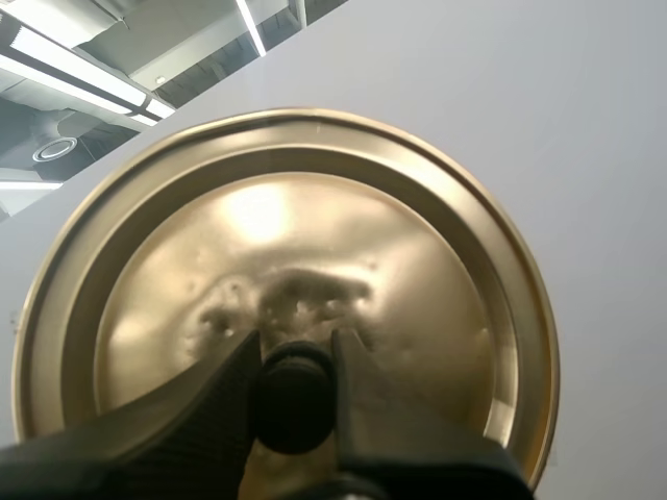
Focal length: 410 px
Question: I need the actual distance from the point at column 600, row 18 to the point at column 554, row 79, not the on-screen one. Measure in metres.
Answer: 0.08 metres

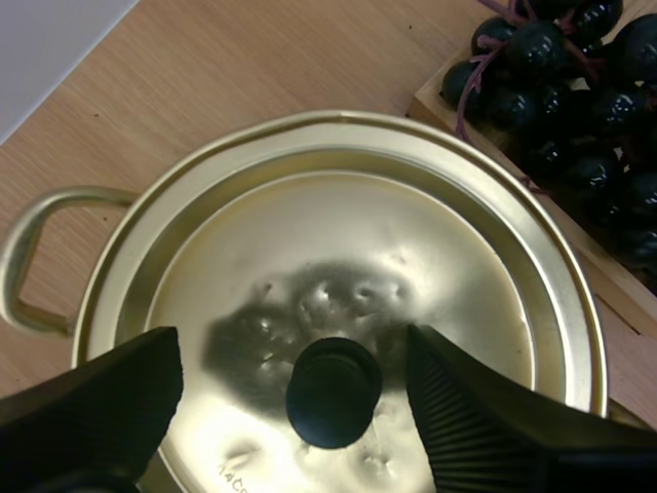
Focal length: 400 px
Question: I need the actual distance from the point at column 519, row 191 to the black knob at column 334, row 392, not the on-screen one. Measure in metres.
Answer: 0.09 metres

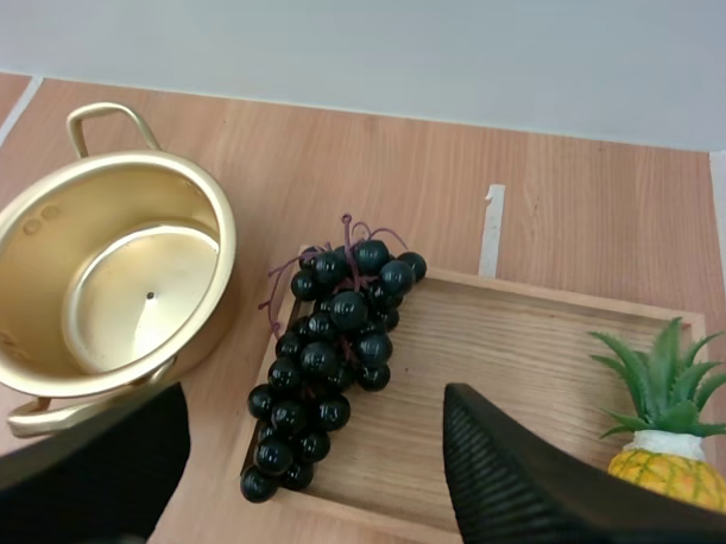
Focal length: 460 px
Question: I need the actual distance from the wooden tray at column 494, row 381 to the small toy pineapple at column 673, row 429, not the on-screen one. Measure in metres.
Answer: 0.10 metres

